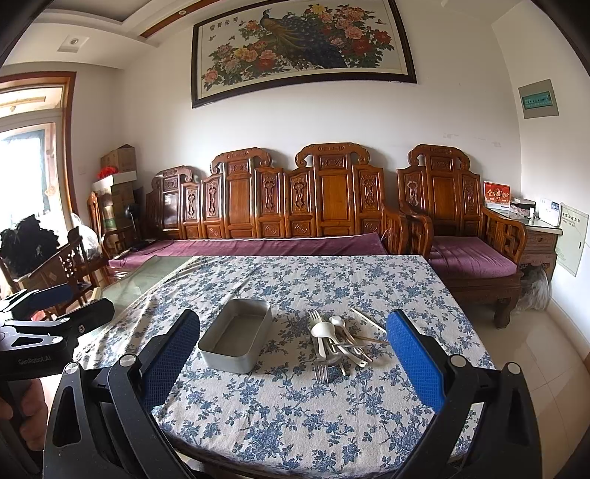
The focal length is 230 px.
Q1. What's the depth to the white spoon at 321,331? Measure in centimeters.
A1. 49.3 cm

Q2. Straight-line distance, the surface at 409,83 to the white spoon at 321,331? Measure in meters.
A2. 1.775 m

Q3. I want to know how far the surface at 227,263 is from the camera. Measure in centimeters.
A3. 97.8 cm

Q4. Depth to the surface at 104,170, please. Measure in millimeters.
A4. 1596 mm

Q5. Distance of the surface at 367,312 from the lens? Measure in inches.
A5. 22.7 in

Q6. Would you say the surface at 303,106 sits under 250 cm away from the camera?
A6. yes

